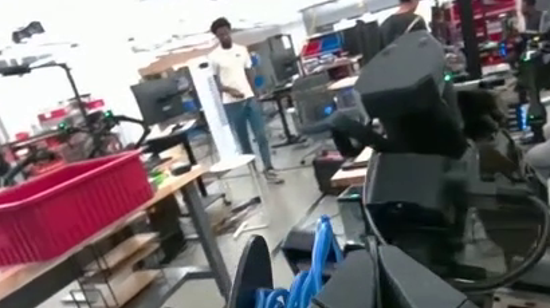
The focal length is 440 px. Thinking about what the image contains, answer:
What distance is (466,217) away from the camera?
24.0 centimetres

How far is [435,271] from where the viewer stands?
243 mm

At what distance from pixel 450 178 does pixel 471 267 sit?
0.189 ft

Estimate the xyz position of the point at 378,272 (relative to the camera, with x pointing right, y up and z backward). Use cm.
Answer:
(2.2, -2.5, -8.7)

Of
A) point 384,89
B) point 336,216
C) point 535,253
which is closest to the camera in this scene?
point 535,253

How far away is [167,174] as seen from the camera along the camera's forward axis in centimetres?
221.4

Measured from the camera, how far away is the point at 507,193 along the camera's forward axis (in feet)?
0.769

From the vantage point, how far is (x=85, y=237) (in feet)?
5.161

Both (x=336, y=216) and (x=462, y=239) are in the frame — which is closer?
(x=462, y=239)

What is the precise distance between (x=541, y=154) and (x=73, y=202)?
7.017 feet

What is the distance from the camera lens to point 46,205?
1468mm

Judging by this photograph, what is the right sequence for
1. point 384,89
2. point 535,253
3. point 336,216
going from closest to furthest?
1. point 535,253
2. point 384,89
3. point 336,216

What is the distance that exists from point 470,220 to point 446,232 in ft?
0.052

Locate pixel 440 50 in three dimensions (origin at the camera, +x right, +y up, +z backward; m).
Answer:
(0.107, 0.067, -0.274)

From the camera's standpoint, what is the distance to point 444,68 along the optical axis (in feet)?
0.878

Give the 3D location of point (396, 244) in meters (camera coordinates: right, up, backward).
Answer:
(0.074, -0.055, -0.255)

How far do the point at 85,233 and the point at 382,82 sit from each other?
59.82 inches

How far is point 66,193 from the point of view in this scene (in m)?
1.535

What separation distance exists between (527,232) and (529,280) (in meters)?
0.029

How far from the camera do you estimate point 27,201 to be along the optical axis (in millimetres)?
1420

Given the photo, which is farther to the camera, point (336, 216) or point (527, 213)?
point (336, 216)

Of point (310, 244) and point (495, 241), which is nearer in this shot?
point (495, 241)

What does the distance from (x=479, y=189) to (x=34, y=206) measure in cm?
148.6
